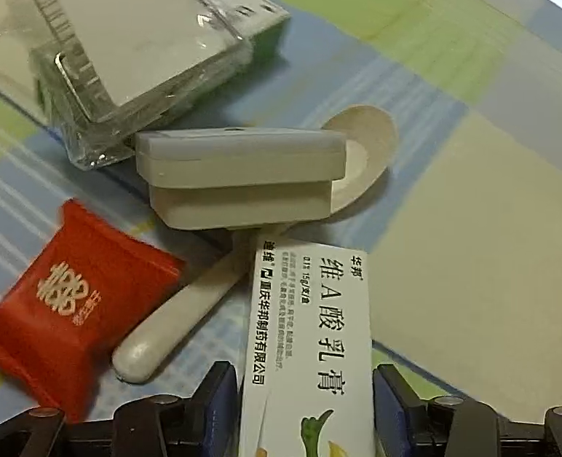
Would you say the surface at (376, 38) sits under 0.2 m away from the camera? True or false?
false
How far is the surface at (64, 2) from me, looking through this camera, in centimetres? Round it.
16 cm
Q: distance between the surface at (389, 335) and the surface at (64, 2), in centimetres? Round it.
17 cm
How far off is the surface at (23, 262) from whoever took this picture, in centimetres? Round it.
18 cm
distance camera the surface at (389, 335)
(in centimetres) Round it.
20 cm
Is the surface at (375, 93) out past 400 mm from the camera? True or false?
false
